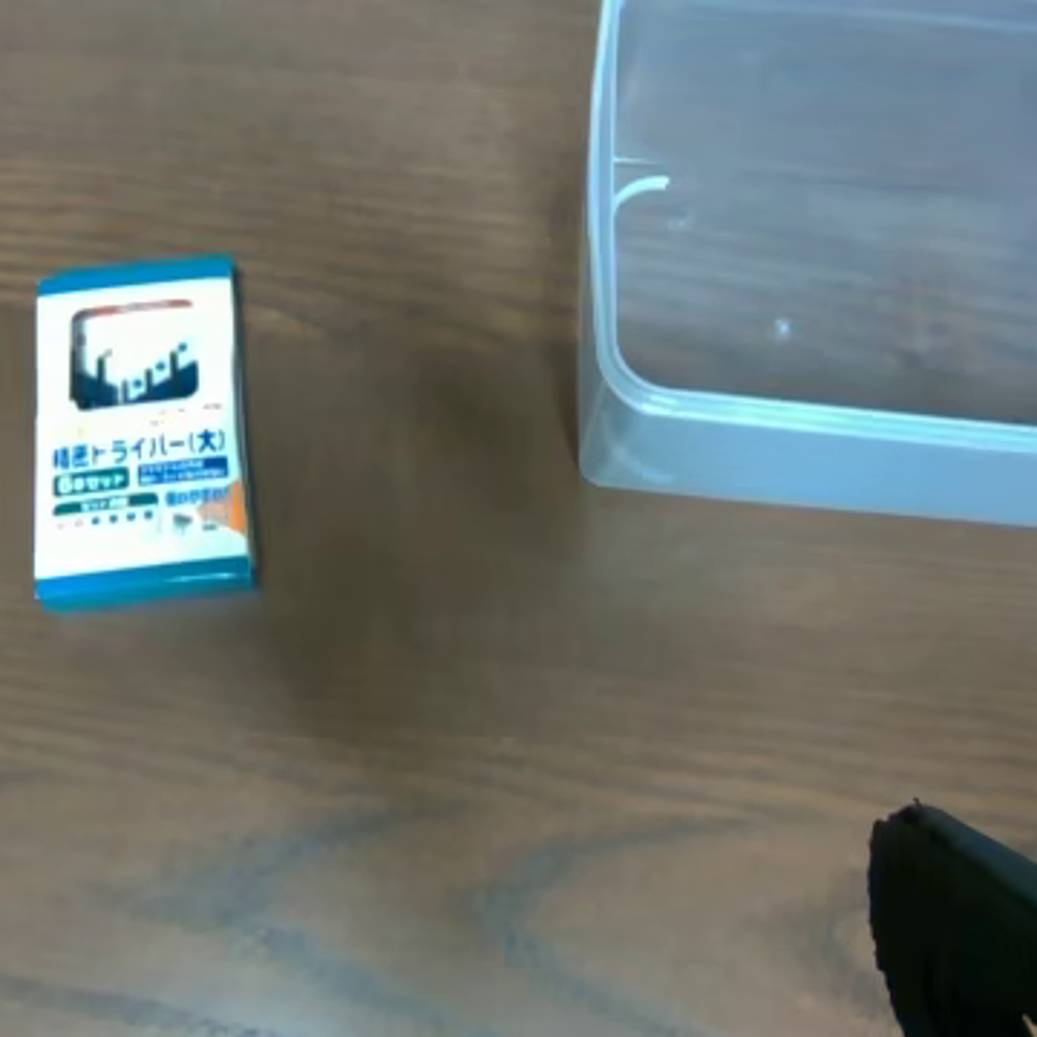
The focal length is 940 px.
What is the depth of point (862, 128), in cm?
43.4
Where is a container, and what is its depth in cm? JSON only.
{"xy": [960, 211], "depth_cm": 42.0}
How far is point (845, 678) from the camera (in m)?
0.34
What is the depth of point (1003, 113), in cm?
44.0
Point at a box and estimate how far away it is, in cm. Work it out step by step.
Position in the image: (145, 537)
Opposite edges: (37, 440), (243, 425)
Span in the image = sqrt((243 - 37)^2 + (440 - 425)^2) = 207 px
Actual span: about 7.7 cm
Depth = focal length * actual span / span in the image = 940 * 7.7 / 207 = 35.0 cm
